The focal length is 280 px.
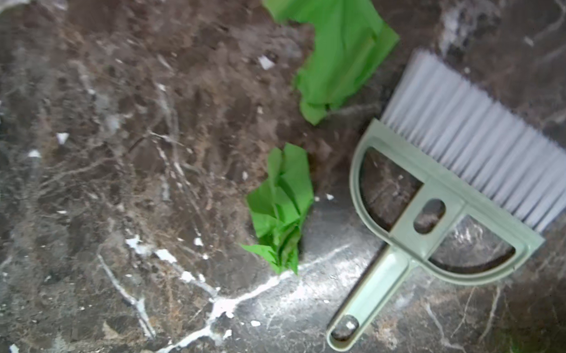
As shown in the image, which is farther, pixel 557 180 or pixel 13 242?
pixel 13 242

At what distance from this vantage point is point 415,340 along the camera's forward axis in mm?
157

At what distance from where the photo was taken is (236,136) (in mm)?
178

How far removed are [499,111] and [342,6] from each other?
92 millimetres

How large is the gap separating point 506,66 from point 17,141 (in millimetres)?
308

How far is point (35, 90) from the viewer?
0.215 metres

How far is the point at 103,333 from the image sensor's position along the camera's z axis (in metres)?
0.231

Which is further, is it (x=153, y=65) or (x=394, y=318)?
(x=153, y=65)

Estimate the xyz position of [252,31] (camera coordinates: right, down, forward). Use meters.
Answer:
(-0.015, -0.073, 0.168)

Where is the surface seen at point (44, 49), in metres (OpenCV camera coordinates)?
(-0.145, -0.072, 0.209)

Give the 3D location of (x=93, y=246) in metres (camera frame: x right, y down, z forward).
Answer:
(-0.136, 0.050, 0.221)

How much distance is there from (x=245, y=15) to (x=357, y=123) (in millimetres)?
82

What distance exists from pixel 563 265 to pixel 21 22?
349 millimetres

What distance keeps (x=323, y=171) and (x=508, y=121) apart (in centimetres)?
10.0

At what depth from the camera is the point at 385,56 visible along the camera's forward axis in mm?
147

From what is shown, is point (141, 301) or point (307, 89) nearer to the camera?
point (307, 89)

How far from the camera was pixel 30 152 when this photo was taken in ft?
0.736

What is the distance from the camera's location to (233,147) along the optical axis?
0.179 meters

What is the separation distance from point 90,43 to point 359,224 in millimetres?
193

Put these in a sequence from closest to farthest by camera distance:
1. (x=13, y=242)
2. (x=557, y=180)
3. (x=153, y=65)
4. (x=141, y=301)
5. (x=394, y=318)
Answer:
(x=557, y=180) → (x=394, y=318) → (x=153, y=65) → (x=141, y=301) → (x=13, y=242)

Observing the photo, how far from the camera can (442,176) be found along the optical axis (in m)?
0.143

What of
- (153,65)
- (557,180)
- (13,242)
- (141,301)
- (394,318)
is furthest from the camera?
(13,242)

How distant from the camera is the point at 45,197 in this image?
0.744 ft
